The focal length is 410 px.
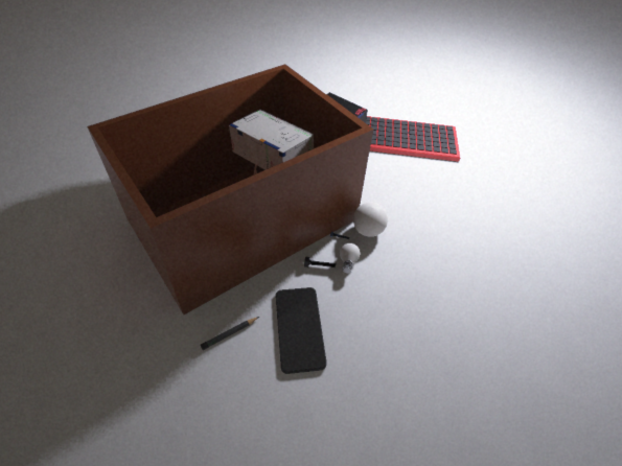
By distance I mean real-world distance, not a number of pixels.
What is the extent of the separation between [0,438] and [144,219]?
1.161 ft

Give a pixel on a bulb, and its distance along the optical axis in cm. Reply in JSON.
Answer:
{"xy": [349, 256], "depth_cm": 74.2}

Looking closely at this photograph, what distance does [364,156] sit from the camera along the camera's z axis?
0.710 meters

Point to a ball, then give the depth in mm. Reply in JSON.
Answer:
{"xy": [370, 219], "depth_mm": 765}

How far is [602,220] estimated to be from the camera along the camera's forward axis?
86.5cm

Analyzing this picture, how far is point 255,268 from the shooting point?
73.0 centimetres

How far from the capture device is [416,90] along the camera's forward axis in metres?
1.175

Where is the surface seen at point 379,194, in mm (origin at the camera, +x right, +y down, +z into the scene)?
(149, -83, 891)

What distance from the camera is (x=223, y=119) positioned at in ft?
2.582

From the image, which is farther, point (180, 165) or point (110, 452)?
point (180, 165)

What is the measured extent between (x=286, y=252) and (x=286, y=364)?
206 mm

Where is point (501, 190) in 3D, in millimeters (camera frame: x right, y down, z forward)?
(422, -94, 914)

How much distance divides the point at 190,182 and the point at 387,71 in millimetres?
733

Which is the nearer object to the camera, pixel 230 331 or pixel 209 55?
pixel 230 331

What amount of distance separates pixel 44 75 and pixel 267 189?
3.132 ft

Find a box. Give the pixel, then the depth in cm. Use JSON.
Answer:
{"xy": [269, 139], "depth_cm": 69.2}

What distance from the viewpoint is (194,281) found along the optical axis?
2.129 ft

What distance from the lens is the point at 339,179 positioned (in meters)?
0.709

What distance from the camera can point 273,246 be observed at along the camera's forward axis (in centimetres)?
71.9

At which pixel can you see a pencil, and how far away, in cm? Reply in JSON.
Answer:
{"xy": [227, 333], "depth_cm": 66.1}
